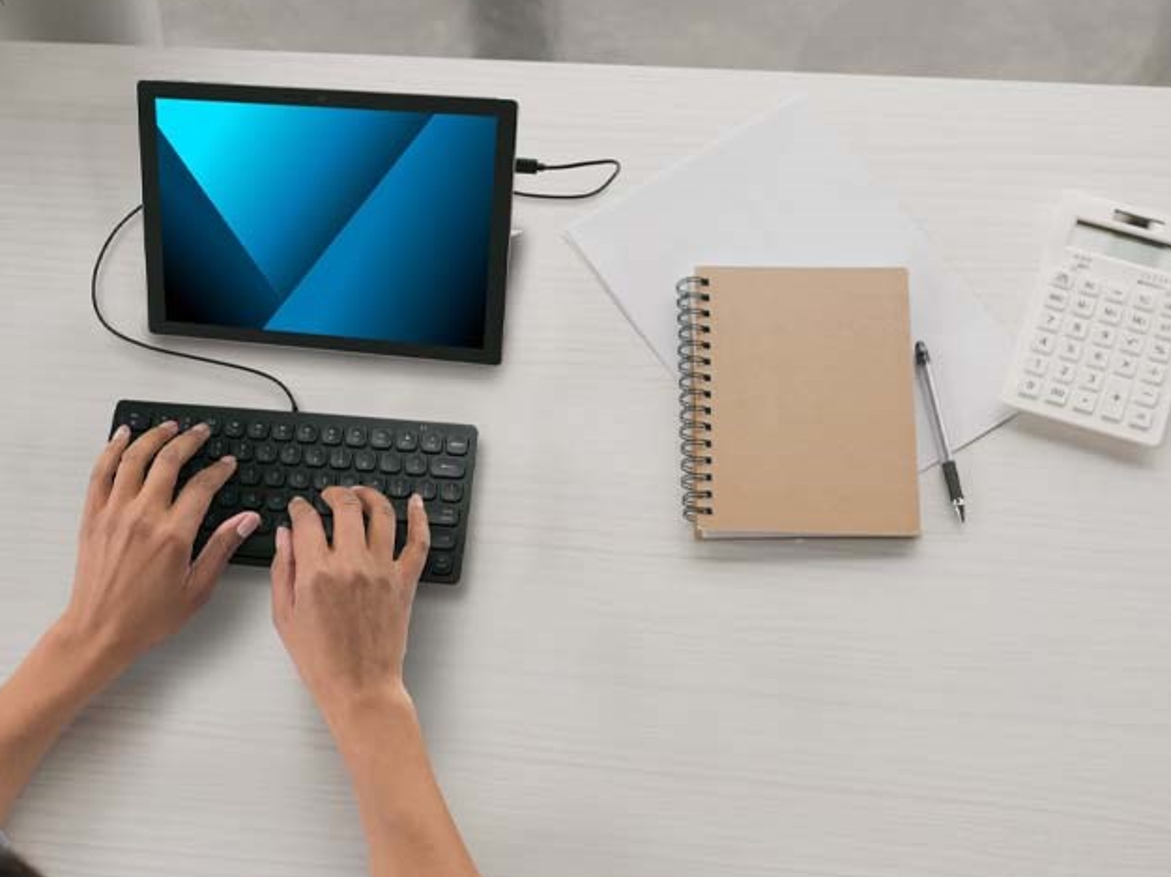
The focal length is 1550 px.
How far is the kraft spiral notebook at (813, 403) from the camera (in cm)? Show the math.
Endpoints: (798, 266), (798, 539)
True size ≈ 18.6 cm
Apparent size = 539 - 266 = 273 px
Depth = focal length · true size / apparent size = 1550 · 18.6 / 273 = 105.6 cm
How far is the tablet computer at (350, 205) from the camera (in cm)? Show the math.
Endpoints: (144, 222), (511, 222)
True size ≈ 25.4 cm
Apparent size = 511 - 144 = 367 px
Depth = focal length · true size / apparent size = 1550 · 25.4 / 367 = 107.3 cm
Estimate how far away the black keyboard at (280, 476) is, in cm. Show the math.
Endpoints: (112, 428), (477, 455)
True size ≈ 25.2 cm
Apparent size = √((477 - 112)² + (455 - 428)²) = 366 px
Depth = focal length · true size / apparent size = 1550 · 25.2 / 366 = 106.7 cm
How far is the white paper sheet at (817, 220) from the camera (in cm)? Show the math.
Endpoints: (713, 141), (959, 449)
True size ≈ 28.8 cm
Apparent size = √((959 - 713)² + (449 - 141)²) = 394 px
Depth = focal length · true size / apparent size = 1550 · 28.8 / 394 = 113.3 cm
